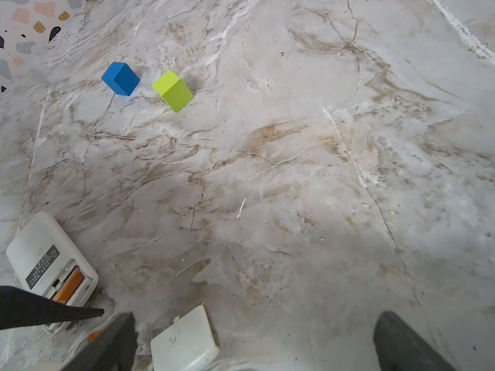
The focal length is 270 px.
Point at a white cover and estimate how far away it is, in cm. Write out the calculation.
Position in the image: (184, 351)
Endpoints: (154, 370), (211, 331)
Span in the image = √((211 − 154)² + (370 − 331)²) = 69 px
Physical span ≈ 4.8 cm
Distance from the camera = focal length × physical span ÷ span in the image = 270 × 4.8 ÷ 69 = 18.8 cm
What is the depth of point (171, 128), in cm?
32.1
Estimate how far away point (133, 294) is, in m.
0.236
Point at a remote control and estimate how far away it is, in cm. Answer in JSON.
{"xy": [42, 255], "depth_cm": 27.0}
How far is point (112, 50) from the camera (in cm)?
47.1
